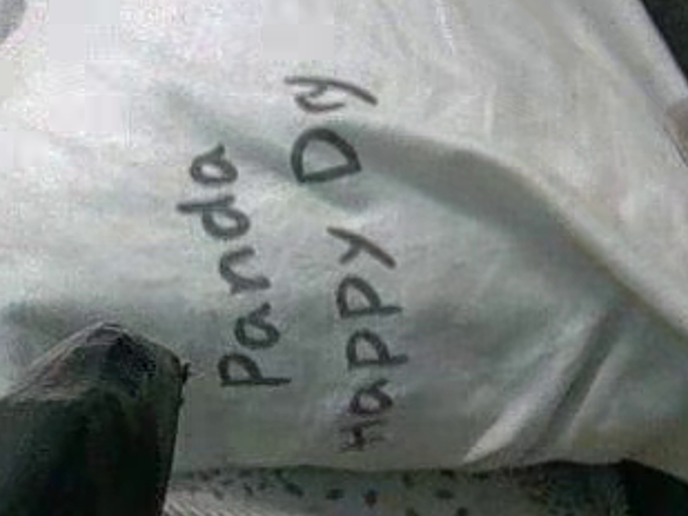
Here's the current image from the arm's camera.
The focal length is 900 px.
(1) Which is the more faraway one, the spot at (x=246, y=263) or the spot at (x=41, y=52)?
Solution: The spot at (x=41, y=52) is deeper.
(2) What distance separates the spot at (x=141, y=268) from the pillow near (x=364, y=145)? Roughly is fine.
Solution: It comes to 8 centimetres.
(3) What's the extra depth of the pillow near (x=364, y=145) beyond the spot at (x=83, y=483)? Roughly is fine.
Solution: That's about 24 centimetres.
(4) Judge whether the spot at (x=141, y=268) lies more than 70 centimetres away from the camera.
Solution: No.
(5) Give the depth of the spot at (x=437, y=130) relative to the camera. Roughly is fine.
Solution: I'd say 31 centimetres.
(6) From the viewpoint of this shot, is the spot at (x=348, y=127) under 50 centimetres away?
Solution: Yes.
